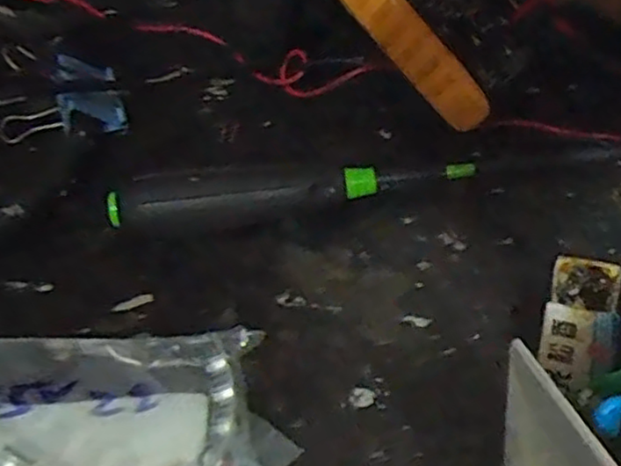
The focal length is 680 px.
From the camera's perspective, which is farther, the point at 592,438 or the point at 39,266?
the point at 39,266

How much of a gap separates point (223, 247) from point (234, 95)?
0.115 meters

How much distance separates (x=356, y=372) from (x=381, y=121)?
0.138m

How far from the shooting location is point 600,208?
0.252m

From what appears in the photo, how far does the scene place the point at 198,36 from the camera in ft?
1.240

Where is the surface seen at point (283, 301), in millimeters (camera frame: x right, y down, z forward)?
(-9, 23, 238)

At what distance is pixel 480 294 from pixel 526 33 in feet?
0.449

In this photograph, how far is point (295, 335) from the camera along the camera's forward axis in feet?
0.743

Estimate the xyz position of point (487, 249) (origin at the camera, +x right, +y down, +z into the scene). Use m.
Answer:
(0.065, 0.006, 0.243)

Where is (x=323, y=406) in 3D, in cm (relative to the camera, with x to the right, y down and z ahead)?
(0.5, 5.1, 20.4)

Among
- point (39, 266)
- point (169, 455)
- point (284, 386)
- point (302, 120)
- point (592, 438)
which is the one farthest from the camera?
point (302, 120)

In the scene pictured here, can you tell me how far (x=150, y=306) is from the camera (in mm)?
246

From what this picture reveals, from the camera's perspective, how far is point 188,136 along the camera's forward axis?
323 mm

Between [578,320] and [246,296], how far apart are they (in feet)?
0.368

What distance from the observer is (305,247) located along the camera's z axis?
25.7 centimetres

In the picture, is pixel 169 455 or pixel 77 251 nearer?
pixel 169 455

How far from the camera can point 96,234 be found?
0.907 ft

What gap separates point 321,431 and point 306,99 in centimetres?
17.9

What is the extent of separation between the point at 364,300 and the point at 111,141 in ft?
0.523

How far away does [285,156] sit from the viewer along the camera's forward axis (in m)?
0.317

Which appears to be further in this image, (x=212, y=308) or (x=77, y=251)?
(x=77, y=251)

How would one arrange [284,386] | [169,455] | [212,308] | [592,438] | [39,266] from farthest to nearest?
[39,266] → [212,308] → [284,386] → [169,455] → [592,438]

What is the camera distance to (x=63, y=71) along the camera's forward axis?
0.328 meters
